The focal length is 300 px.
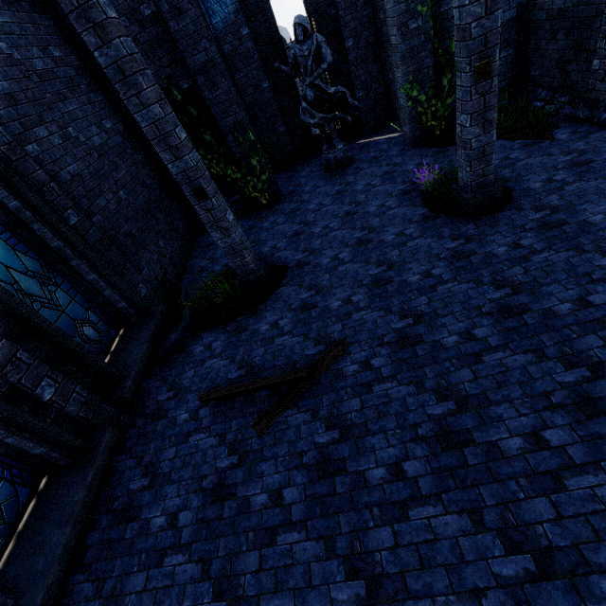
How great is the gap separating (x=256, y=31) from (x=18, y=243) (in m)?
9.77

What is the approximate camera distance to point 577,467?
2941 millimetres

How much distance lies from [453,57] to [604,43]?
3.28m

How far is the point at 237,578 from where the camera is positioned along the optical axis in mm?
3307

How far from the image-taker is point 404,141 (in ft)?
32.9

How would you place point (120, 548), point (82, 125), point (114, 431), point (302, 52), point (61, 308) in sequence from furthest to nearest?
1. point (302, 52)
2. point (82, 125)
3. point (61, 308)
4. point (114, 431)
5. point (120, 548)

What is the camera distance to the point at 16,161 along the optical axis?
507 cm

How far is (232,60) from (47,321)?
33.4ft

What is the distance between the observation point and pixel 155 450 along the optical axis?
4.91 meters

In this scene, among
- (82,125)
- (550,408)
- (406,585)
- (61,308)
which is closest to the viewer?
(406,585)

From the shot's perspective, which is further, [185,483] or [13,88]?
[13,88]

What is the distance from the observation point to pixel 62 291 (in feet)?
18.4

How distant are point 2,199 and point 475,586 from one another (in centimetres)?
781

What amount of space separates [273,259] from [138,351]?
12.2 feet

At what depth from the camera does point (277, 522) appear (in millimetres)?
3545

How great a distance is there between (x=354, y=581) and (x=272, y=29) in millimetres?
13526

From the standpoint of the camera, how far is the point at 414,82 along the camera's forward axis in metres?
8.40

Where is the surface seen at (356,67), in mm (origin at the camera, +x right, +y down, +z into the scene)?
(1851, -8142, 10484)

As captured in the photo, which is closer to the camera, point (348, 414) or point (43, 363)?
point (348, 414)

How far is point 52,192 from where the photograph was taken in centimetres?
554

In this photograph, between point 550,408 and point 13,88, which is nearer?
point 550,408

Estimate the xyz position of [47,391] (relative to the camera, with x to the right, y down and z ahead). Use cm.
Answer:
(-368, 128, 438)

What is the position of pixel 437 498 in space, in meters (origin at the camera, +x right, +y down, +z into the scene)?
(1.41, 2.04, 3.16)
